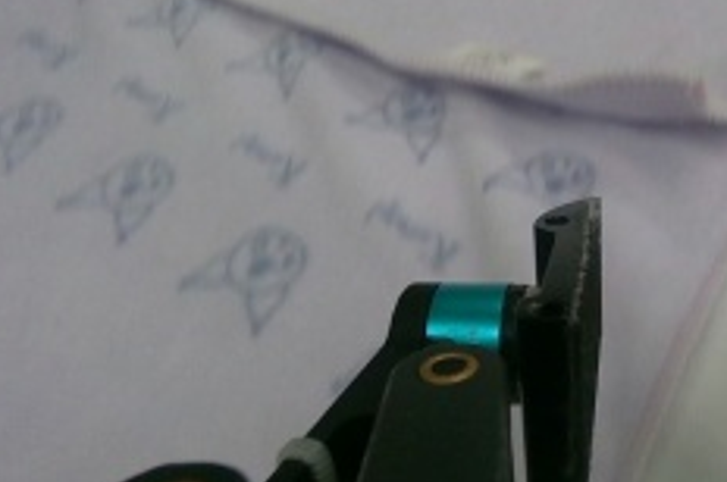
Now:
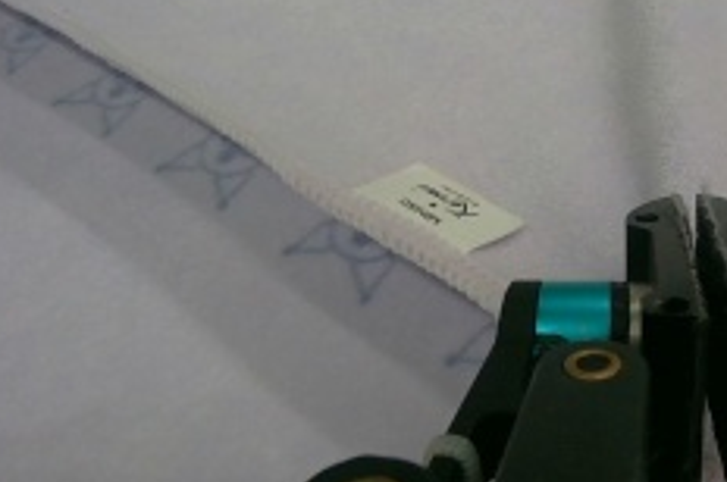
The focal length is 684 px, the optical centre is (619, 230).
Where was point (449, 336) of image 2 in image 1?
[336, 365]
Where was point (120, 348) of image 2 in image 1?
[5, 387]
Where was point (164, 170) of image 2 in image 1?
[64, 206]
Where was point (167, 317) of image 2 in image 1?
[56, 354]
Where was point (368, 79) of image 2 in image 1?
[274, 113]
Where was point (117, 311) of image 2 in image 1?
[5, 349]
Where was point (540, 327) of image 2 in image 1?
on the gripper
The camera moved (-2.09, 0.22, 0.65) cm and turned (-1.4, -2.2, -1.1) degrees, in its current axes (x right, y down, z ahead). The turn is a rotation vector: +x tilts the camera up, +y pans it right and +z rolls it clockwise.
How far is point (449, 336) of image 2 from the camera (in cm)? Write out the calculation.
Same point in image 1: (336, 365)
Lens distortion: small
Without the rotation = (336, 365) rotated by (1.4, 2.2, 1.1) degrees = (365, 341)
Disparity in x = 365 − 449 = -84 px
Pixels from centre = 365 − 619 = -254 px
Depth = (focal length × move right − pixels from centre × move ahead) ÷ disparity = (684 × (-2.09) − (-254) × 0.65) ÷ (-84) = (-1429.56 − (-165.1)) ÷ (-84) = -1264.46 ÷ (-84) = 15.1 cm
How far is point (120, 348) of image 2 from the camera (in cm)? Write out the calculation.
Same point in image 1: (5, 387)
Lens distortion: small
Without the rotation = (5, 387) rotated by (1.4, 2.2, 1.1) degrees = (51, 354)
Disparity in x = 51 − 120 = -69 px
Pixels from centre = 51 − 619 = -568 px
Depth = (focal length × move right − pixels from centre × move ahead) ÷ disparity = (684 × (-2.09) − (-568) × 0.65) ÷ (-69) = (-1429.56 − (-369.2)) ÷ (-69) = -1060.36 ÷ (-69) = 15.4 cm
